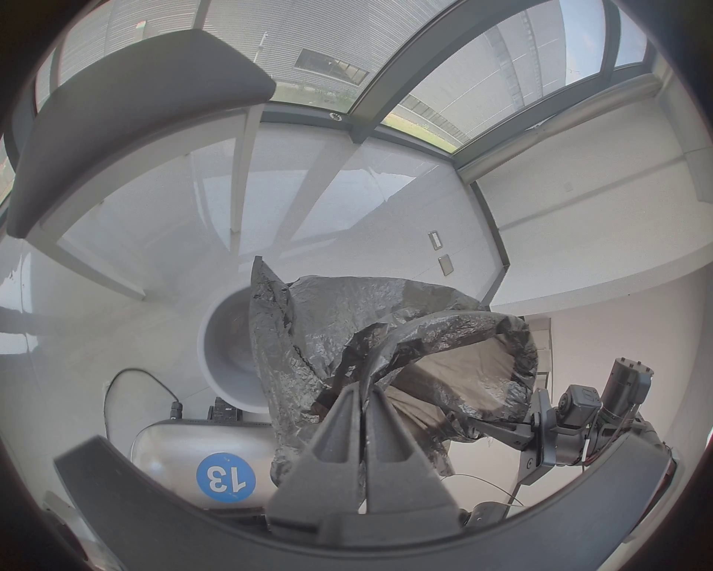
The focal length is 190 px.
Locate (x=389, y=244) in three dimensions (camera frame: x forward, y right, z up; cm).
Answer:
(87.1, 14.9, 19.5)

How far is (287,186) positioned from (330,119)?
483mm

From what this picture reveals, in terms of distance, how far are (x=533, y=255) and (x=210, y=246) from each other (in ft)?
9.18

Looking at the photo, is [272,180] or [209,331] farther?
[272,180]

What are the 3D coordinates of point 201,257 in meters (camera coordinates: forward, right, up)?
(0.442, -0.435, 0.082)

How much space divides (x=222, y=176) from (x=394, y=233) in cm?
75.7

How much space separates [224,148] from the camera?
0.51 meters

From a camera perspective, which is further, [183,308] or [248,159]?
[183,308]

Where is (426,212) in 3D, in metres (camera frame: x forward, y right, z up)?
(1.138, 0.437, 0.473)

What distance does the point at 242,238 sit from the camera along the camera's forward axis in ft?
1.70

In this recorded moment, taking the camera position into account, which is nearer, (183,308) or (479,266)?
(183,308)

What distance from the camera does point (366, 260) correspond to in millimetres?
769

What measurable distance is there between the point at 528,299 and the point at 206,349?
157.9 cm

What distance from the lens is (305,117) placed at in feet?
2.25

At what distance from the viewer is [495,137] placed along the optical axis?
1.33 metres

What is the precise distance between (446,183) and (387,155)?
74.6 cm

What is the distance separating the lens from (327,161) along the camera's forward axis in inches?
30.23

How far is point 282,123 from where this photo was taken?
0.67 m

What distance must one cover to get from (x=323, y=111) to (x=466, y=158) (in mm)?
1671

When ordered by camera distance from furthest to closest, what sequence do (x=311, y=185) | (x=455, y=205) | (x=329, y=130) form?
1. (x=455, y=205)
2. (x=329, y=130)
3. (x=311, y=185)

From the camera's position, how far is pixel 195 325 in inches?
15.91

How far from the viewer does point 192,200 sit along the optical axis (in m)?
0.44

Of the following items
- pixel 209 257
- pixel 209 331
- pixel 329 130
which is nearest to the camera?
pixel 209 331
